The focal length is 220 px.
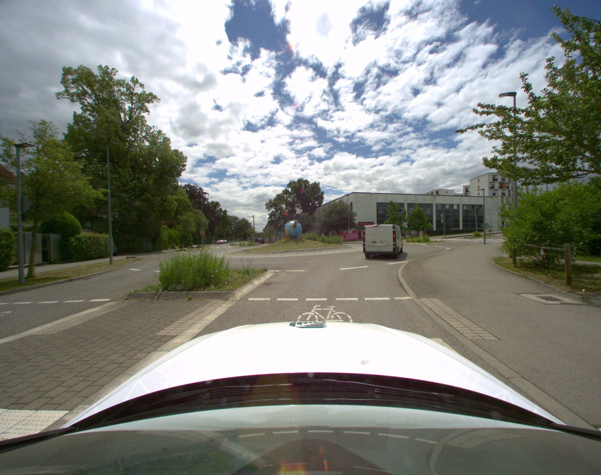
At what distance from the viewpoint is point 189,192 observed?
7701 centimetres

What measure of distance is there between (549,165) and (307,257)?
1083 cm

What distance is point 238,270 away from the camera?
8963 millimetres

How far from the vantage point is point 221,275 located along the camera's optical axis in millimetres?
7140

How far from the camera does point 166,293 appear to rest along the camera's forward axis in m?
5.89

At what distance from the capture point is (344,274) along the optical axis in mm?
8296

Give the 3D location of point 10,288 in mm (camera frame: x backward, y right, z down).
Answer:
(-7447, -9754, 1721)

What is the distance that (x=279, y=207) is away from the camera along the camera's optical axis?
58.0m

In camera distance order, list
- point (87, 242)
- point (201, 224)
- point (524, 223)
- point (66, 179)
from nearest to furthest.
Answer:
1. point (524, 223)
2. point (66, 179)
3. point (87, 242)
4. point (201, 224)

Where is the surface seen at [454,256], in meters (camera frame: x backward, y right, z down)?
(-11.25, 7.51, 1.02)

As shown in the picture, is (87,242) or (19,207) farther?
(87,242)

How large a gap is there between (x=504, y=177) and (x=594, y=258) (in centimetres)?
658

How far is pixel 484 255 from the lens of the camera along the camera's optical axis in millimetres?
11413

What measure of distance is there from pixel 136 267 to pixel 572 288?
18.2 m

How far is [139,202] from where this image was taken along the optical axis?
27.6 m

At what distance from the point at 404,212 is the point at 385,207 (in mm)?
8102

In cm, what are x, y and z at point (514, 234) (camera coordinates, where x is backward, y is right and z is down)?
(-778, 727, -7)

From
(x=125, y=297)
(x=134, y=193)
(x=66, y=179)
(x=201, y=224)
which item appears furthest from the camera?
(x=201, y=224)

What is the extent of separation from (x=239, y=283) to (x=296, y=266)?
413 cm

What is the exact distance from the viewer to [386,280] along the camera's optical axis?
280 inches

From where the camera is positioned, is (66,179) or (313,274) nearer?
(313,274)

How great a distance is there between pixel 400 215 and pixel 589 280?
39558mm
